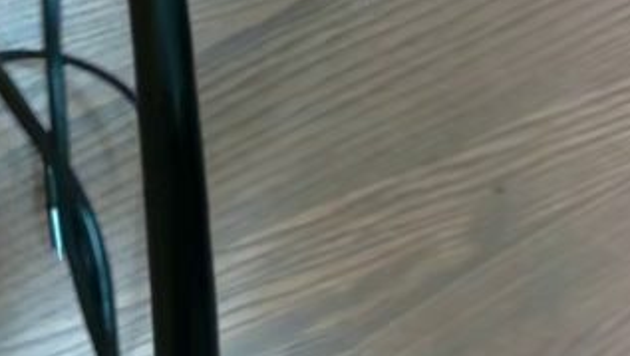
What is the depth value of the spot at pixel 0,166? Roughly is fine.

about 305 millimetres

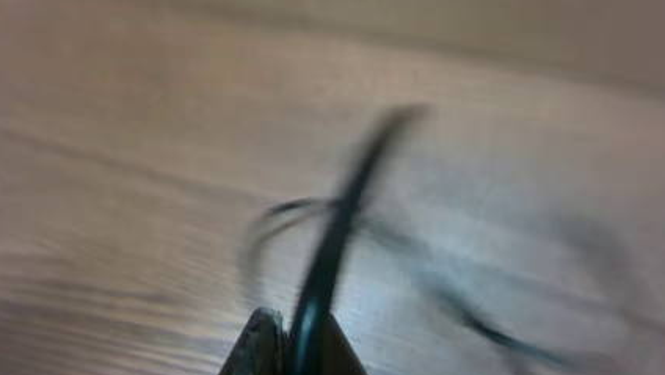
What is the depth value of the spot at pixel 452,206? Roughly is fine.

about 394 millimetres

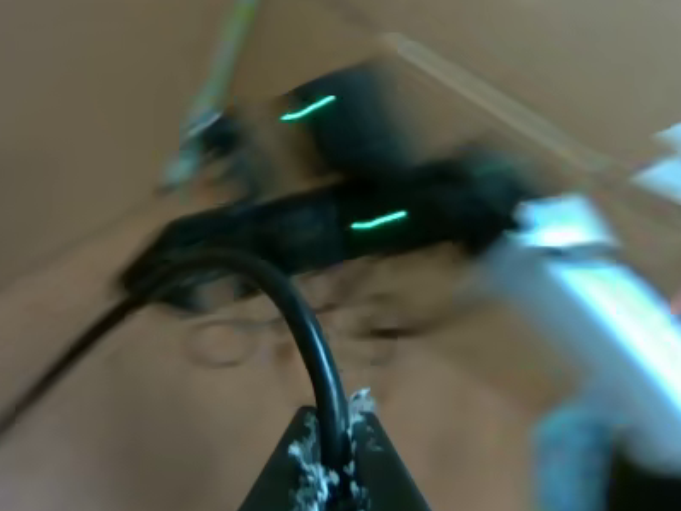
What is the depth value of the spot at pixel 567,409? Roughly is fine.

about 1014 millimetres

